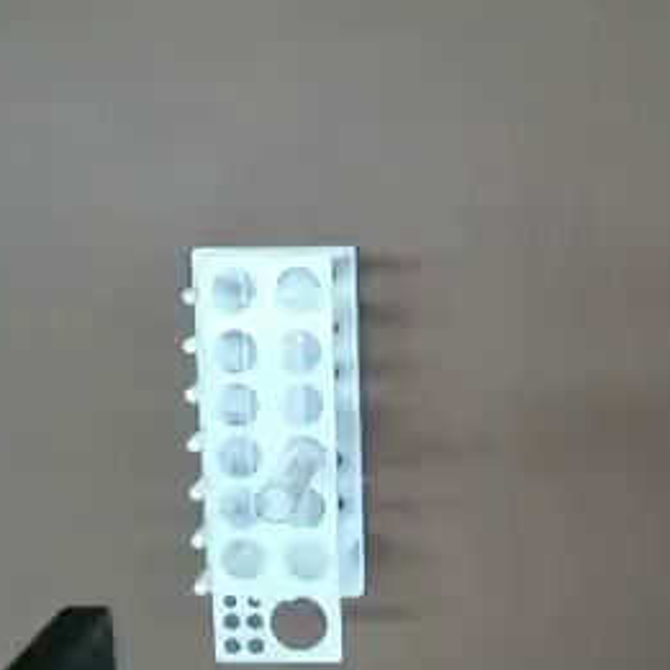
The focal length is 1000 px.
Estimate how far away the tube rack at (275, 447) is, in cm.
54.3
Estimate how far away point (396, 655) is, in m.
0.637
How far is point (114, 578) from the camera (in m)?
0.637
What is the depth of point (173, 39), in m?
0.600
